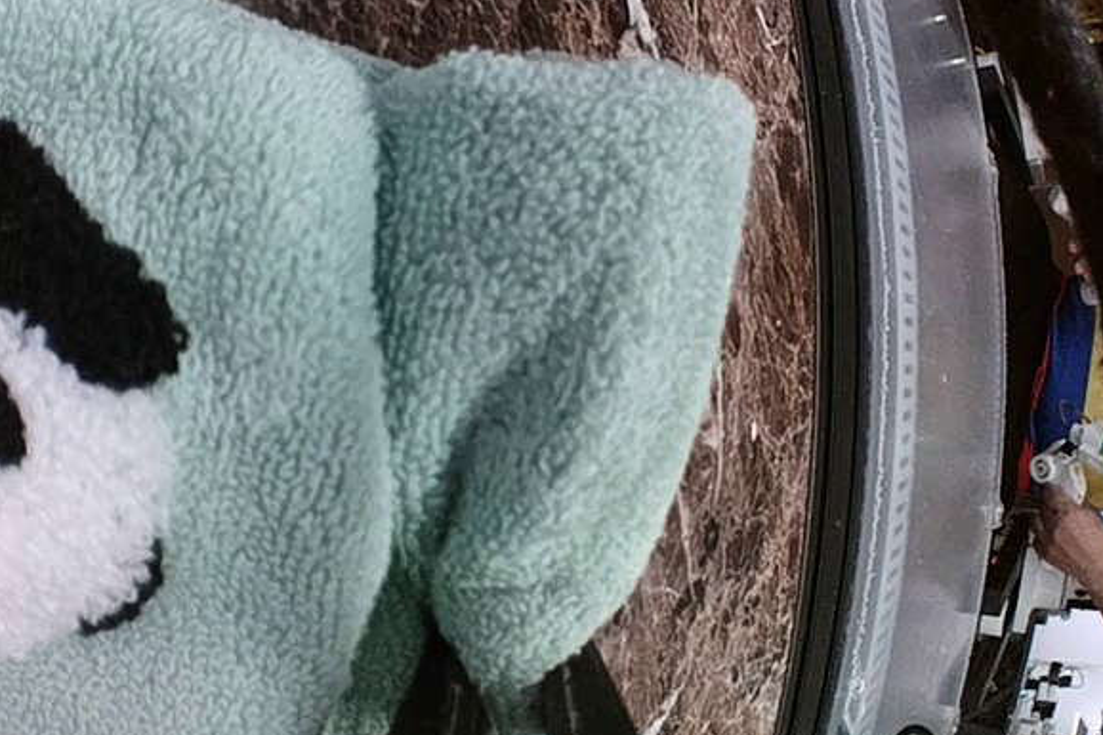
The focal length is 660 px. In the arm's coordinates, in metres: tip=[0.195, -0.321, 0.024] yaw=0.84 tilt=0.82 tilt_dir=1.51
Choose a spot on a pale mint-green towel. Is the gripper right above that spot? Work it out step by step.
Pale mint-green towel: pixel (445, 275)
Going straight down, the gripper lands at: (454, 609)
Offset right in the picture ≈ -0.023 m
Offset up in the picture ≈ 0.054 m
Picture right, in the arm's axes = (cos(yaw), sin(yaw)) = (cos(0.84), sin(0.84)) = (0.667, 0.745)
Picture up, in the arm's axes = (-sin(yaw), cos(yaw)) = (-0.745, 0.667)
Move = offset right × picture right + offset up × picture up = -0.023 × (0.667, 0.745) + 0.054 × (-0.745, 0.667) = (-0.056, 0.019) m
Goal = tip + move = (0.195, -0.321) + (-0.056, 0.019) = (0.139, -0.302) m
Length of the move = √((-0.056)² + 0.019²) = 0.059 m
Lined up (within 0.02 m)? 0.059 ≥ 0.02, so no
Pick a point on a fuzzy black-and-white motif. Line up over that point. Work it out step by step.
Fuzzy black-and-white motif: pixel (39, 329)
Going straight down, the gripper lands at: (454, 609)
Offset right in the picture ≈ -0.062 m
Offset up in the picture ≈ 0.049 m
Picture right, in the arm's axes = (cos(yaw), sin(yaw)) = (cos(0.84), sin(0.84)) = (0.667, 0.745)
Picture up, in the arm's axes = (-sin(yaw), cos(yaw)) = (-0.745, 0.667)
Move = offset right × picture right + offset up × picture up = -0.062 × (0.667, 0.745) + 0.049 × (-0.745, 0.667) = (-0.078, -0.014) m
Goal = tip + move = (0.195, -0.321) + (-0.078, -0.014) = (0.117, -0.335) m
Length of the move = √((-0.078)² + (-0.014)²) = 0.079 m
Lined up to begin with (within 0.02 m)? 0.079 ≥ 0.02, so no
